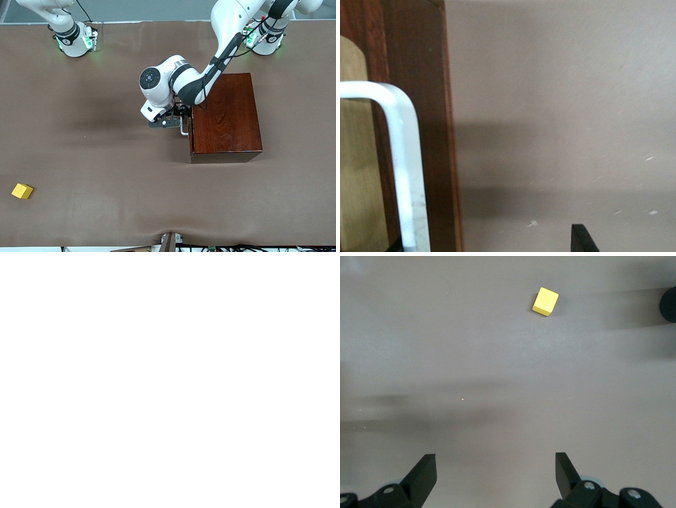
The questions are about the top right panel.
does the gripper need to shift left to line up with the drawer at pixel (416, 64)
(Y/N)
Y.
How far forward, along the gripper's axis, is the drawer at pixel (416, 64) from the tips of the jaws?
4.3 centimetres.
